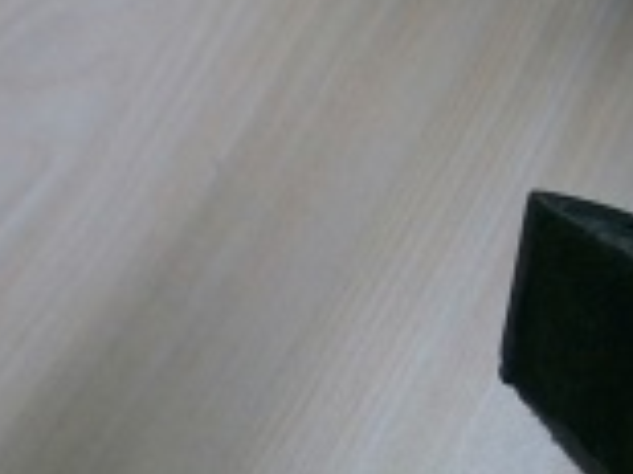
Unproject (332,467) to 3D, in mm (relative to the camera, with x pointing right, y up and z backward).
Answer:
(2, -46, -186)

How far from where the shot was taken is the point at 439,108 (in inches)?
9.11

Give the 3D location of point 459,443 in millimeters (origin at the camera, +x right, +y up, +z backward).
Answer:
(28, -42, -196)

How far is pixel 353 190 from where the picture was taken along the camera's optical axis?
214 millimetres

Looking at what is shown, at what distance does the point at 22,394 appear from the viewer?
17.0 centimetres

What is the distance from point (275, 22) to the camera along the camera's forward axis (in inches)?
8.95

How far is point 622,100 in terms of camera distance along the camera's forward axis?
0.251 m

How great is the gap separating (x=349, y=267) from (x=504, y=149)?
5.5cm

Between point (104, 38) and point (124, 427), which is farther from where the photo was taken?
point (104, 38)

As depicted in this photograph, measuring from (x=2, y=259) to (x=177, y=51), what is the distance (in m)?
0.070

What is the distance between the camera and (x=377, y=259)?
8.20 inches

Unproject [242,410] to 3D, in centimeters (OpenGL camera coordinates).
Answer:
(-1.5, -3.5, -18.4)

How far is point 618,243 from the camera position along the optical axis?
9.2 cm

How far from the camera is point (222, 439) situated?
7.09 inches

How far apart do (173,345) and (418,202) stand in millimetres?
70

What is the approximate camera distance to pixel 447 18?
24.5 cm

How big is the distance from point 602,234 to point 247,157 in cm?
12.4
